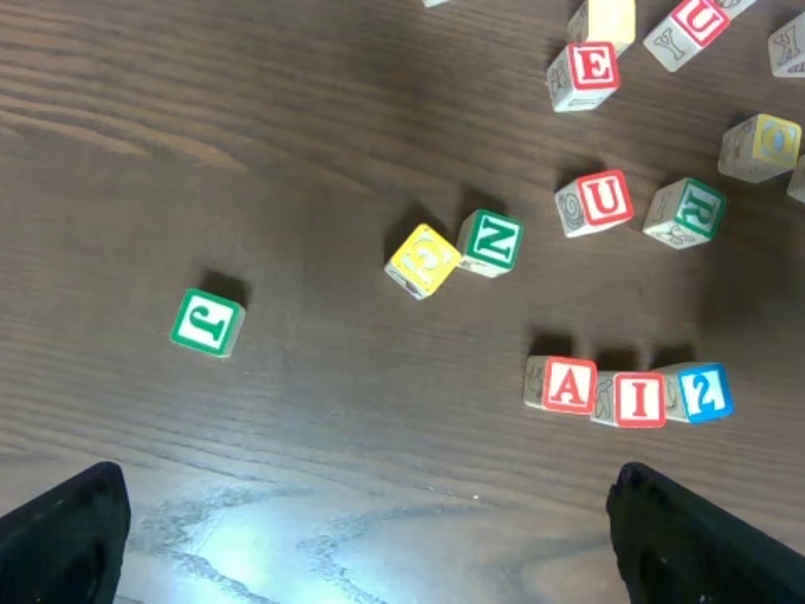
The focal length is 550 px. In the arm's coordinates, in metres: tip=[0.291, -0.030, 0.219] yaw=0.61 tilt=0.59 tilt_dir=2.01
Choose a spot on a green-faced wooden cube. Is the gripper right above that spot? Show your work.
Green-faced wooden cube: pixel (210, 319)
Spot straight below the gripper: (316, 407)
Error right in the image: about -0.059 m
Error up in the image: about 0.048 m
Image right, in the arm's axes = (cos(yaw), sin(yaw)) = (cos(0.61), sin(0.61)) = (0.820, 0.573)
Image up, in the arm's axes = (-sin(yaw), cos(yaw)) = (-0.573, 0.820)
Move = error right * image right + error up * image up = -0.059 * (0.820, 0.573) + 0.048 * (-0.573, 0.820) = (-0.076, 0.006) m
Goal = tip + move = (0.291, -0.030) + (-0.076, 0.006) = (0.215, -0.024) m
Distance to move = sqrt((-0.076)^2 + 0.006^2) = 0.076 m
Lined up (within 0.02 m)? 0.076 >= 0.02, so no
